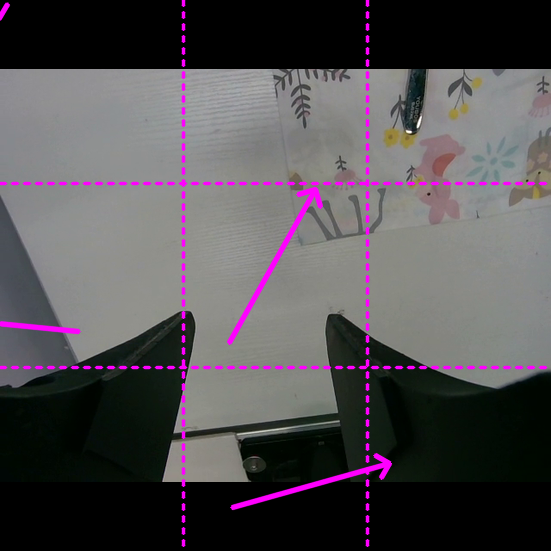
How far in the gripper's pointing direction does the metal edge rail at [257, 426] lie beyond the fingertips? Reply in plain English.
Approximately 4.0cm.
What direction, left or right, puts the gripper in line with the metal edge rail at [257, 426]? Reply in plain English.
Left, judging by the image.
